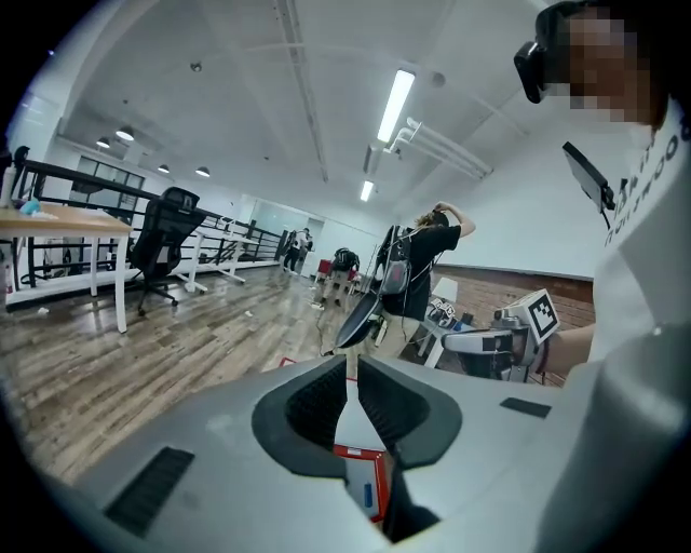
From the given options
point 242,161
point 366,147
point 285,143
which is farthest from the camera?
point 242,161

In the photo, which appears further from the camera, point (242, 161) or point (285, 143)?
point (242, 161)

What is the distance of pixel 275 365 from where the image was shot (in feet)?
3.837

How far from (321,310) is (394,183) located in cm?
352.6

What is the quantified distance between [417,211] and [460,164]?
2267 millimetres

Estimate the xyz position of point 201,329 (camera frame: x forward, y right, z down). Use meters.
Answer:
(1.119, -1.298, 0.471)

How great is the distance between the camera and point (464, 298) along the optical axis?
1.815 meters

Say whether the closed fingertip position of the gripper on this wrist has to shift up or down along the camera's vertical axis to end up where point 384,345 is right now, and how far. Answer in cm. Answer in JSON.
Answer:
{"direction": "down", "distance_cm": 38.8}

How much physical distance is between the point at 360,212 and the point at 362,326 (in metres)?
4.744

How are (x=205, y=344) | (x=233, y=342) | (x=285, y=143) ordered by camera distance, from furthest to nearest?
(x=285, y=143) → (x=233, y=342) → (x=205, y=344)

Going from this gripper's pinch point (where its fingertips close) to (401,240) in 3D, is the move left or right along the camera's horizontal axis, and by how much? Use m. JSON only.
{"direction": "right", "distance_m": 0.312}

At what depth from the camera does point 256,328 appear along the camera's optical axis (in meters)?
1.545

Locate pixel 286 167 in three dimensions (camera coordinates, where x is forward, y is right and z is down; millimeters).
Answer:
(4685, -2067, -3622)

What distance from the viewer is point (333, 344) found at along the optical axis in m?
1.842

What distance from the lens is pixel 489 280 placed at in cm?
149.7

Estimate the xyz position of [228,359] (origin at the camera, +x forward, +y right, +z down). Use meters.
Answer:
(0.995, -0.907, 0.623)

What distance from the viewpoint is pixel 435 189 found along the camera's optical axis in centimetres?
306.6

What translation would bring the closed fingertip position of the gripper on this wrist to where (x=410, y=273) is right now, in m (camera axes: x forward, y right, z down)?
(0.843, 0.366, -0.070)

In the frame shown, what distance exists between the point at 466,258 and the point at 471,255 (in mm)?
83

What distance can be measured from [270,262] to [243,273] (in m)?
1.787

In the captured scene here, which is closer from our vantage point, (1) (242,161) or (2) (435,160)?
(2) (435,160)

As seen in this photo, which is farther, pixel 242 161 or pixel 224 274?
pixel 242 161

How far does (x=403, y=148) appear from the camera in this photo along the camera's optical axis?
249.1 cm

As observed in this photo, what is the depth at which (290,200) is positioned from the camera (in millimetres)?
4819

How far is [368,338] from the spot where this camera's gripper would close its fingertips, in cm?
240.1

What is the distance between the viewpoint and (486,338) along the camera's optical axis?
192mm

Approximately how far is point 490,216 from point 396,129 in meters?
1.729
